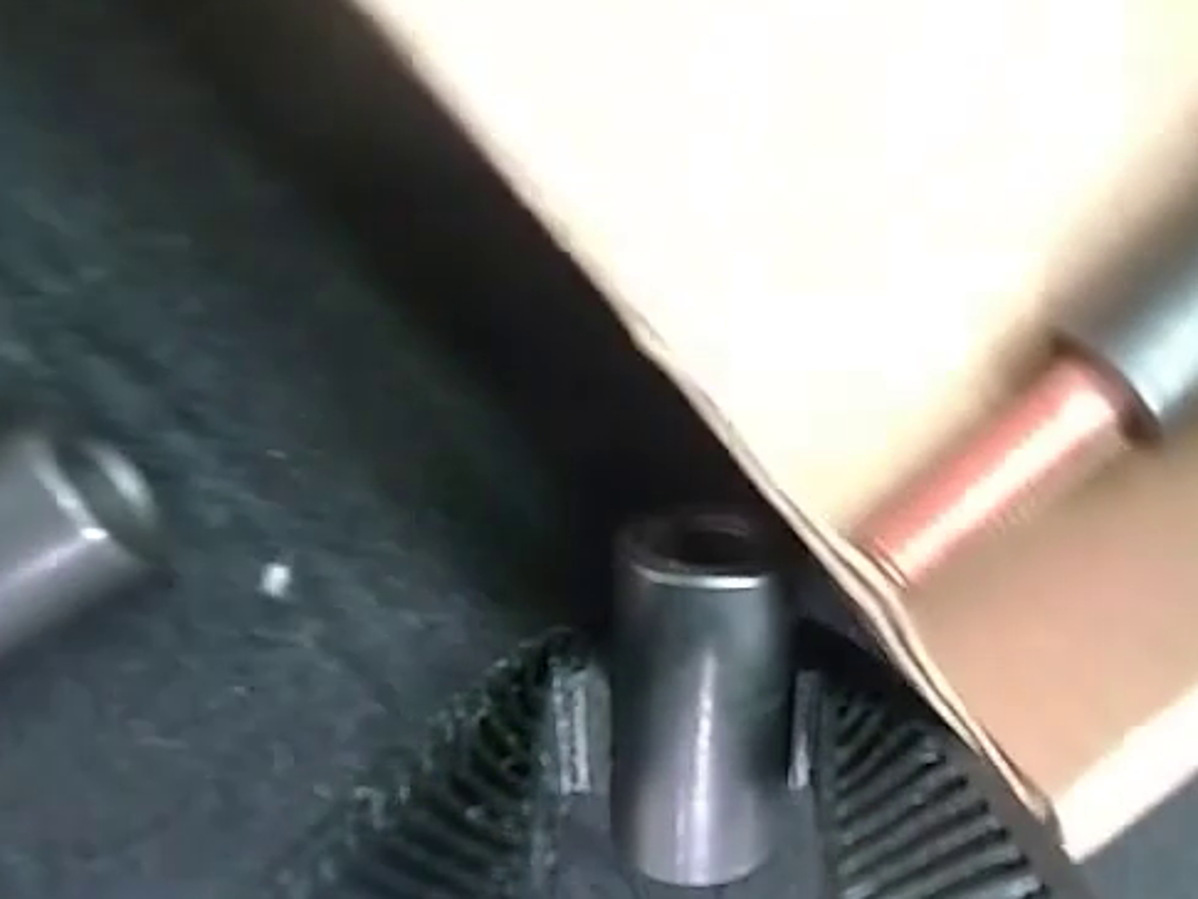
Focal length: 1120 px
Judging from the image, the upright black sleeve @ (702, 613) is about 1.6 inches long.
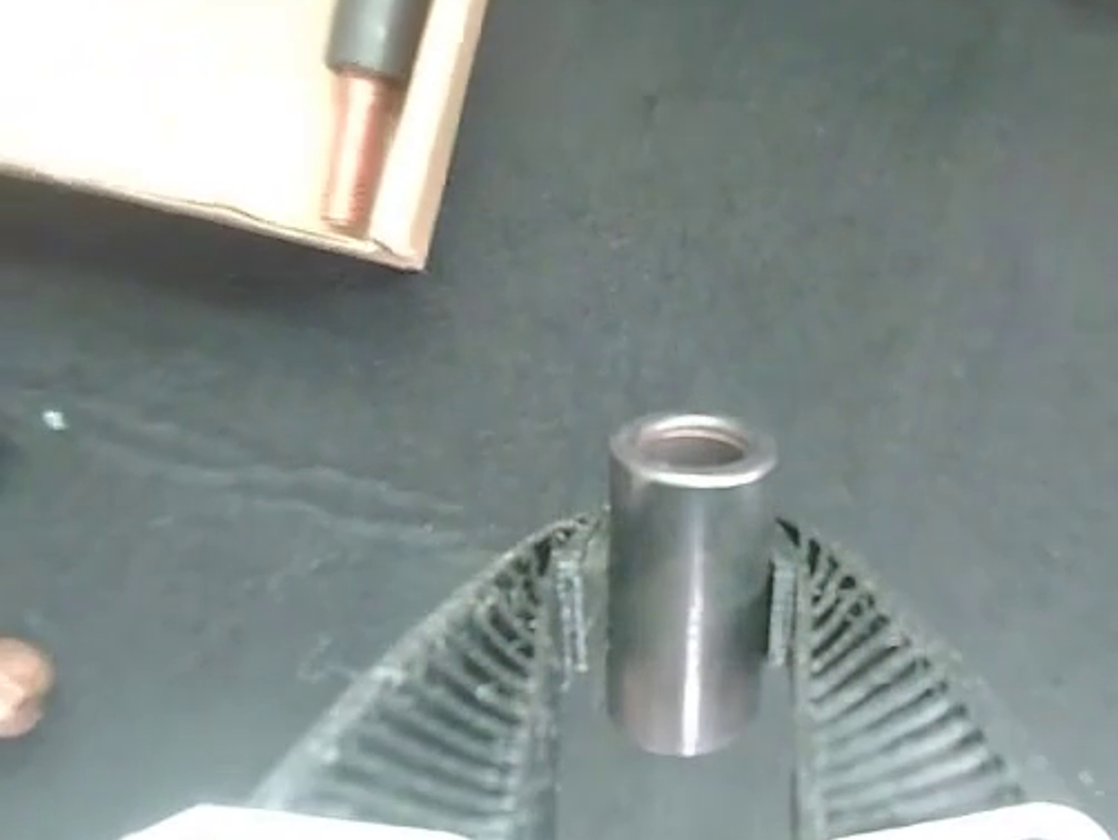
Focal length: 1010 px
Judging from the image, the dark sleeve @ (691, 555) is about 1.6 inches long.
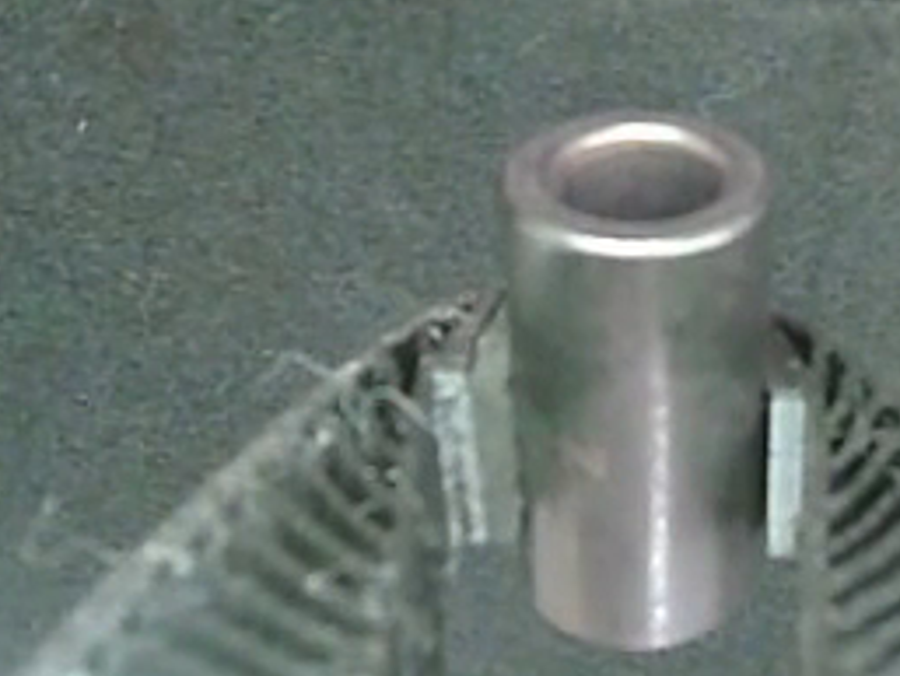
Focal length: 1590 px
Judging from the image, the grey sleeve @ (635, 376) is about 1.7 inches long.
